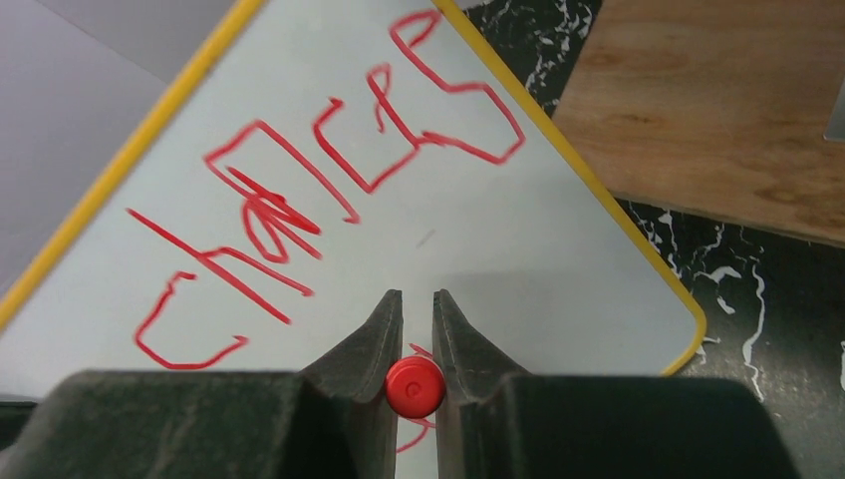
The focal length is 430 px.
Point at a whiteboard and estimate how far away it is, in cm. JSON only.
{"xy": [336, 172], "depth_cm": 17.2}
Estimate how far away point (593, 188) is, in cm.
19.6
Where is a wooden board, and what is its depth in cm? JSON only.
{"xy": [694, 112], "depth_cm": 29.8}
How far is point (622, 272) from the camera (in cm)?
21.7
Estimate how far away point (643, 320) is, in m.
0.232
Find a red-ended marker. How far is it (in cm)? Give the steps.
Location: (415, 384)
Edge pixels: (415, 355), (415, 418)
Apparent span = 418 - 355 = 63 px
Actual span ≈ 1.2 cm
Distance = focal length * actual span / apparent span = 430 * 1.2 / 63 = 8.2 cm
